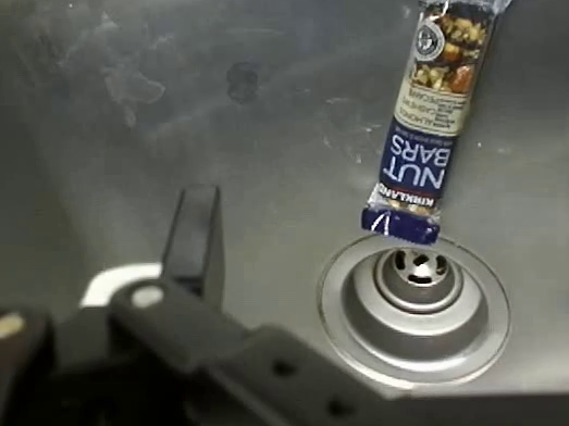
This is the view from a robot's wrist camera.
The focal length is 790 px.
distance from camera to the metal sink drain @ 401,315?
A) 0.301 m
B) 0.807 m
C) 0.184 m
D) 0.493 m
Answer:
D) 0.493 m
